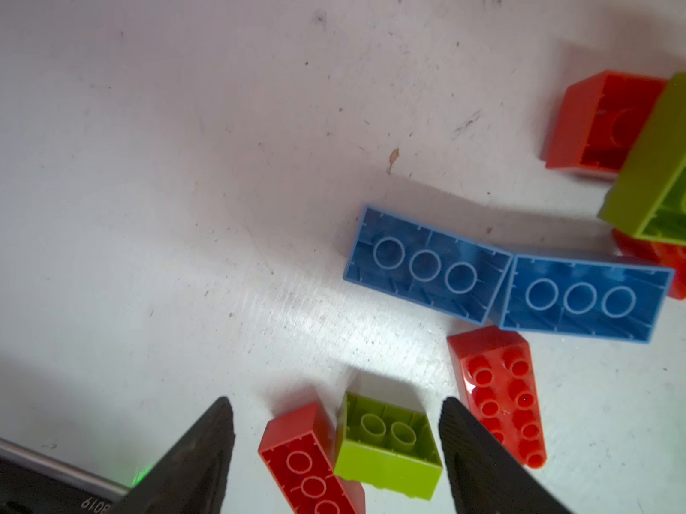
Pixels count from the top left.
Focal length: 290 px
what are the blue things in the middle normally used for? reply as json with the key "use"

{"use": "building things by clicking them together with other toy bricks"}

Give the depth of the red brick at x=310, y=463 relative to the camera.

Approx. 5.8 inches

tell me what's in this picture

some red, green and blue toy bricks are scattered on a pale, slightly marked surface, with two dark gripper fingers at the bottom edge.

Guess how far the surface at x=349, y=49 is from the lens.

Approx. 4.9 inches

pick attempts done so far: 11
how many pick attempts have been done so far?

11 pick attempts have been done so far.

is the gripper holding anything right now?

no, its fingers look open and it doesn't seem to be holding anything.

